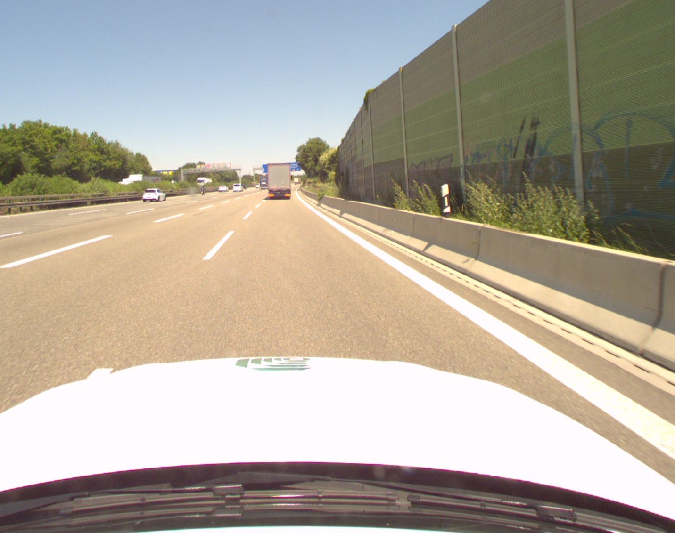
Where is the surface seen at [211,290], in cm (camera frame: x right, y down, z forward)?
(-189, 35, 674)

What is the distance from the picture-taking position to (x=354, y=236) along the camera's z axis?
13.8 m

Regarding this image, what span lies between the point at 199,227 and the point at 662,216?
1426 centimetres

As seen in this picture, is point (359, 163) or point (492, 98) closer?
point (492, 98)

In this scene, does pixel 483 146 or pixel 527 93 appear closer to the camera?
pixel 527 93

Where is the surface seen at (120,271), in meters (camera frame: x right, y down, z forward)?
(-4.08, 0.12, 8.21)

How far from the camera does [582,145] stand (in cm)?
793

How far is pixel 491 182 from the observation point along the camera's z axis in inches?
354

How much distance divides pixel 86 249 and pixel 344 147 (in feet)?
96.5

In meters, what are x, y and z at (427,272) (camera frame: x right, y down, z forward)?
(1.46, 0.06, 8.27)

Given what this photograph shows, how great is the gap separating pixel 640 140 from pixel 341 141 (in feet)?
111

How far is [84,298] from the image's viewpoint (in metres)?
6.19

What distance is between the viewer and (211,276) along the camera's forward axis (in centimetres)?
778

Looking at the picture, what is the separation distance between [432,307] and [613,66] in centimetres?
457

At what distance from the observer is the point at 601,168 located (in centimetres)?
762

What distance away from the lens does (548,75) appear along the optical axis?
842cm

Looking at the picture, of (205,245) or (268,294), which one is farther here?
(205,245)

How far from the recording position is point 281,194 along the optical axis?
50661 millimetres

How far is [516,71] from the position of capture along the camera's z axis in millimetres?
9275

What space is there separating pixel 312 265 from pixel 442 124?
6.42 metres

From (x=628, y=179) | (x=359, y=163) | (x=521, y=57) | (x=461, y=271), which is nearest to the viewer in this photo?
(x=628, y=179)

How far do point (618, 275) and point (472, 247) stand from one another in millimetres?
3306

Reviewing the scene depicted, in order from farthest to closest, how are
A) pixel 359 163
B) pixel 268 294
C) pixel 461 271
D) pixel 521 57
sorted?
pixel 359 163, pixel 521 57, pixel 461 271, pixel 268 294
